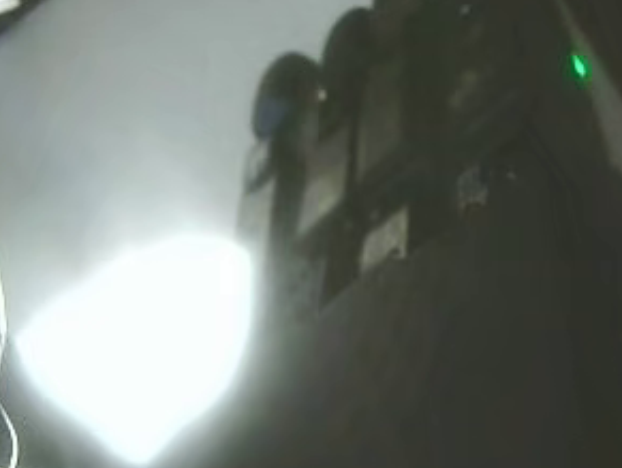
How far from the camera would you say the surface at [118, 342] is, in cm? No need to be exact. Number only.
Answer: 61
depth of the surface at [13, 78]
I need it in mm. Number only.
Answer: 507
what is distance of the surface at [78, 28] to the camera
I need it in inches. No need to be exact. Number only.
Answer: 18
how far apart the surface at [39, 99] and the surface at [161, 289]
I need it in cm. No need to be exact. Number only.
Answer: 17
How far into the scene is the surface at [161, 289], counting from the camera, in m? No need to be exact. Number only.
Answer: 0.55
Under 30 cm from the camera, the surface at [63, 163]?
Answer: no
